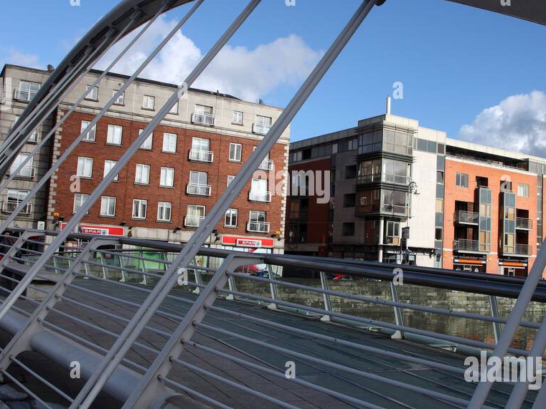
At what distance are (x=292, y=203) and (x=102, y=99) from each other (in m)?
22.1

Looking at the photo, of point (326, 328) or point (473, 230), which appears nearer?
point (326, 328)

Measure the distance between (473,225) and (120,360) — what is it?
1760 inches

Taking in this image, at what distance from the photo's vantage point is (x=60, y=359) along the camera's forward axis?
3.82 m

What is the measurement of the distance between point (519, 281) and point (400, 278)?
56 cm

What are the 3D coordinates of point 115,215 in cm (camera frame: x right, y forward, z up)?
(-877, 3254, -61)

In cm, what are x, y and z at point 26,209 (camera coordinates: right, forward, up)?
(-1284, 3060, -28)

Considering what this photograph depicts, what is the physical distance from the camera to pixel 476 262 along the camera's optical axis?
44.7 metres

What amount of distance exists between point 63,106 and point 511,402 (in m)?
33.9

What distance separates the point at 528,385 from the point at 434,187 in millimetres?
43628

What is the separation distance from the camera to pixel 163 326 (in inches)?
281

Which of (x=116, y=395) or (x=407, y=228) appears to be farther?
(x=407, y=228)

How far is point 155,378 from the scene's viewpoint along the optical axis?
2.85 m

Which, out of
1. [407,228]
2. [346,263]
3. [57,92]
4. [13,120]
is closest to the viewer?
[346,263]

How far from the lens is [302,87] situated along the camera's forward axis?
3.62m

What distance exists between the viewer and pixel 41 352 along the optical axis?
4101 mm

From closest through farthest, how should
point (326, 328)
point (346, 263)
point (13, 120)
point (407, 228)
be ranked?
point (346, 263), point (326, 328), point (13, 120), point (407, 228)

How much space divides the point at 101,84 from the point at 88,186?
5.59 m

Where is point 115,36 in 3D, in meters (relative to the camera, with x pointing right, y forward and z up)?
(-2.43, 9.09, 2.60)

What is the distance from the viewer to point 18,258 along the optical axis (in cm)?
583

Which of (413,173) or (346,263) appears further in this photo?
(413,173)

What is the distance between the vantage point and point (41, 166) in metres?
31.6

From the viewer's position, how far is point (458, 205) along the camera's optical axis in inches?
1784
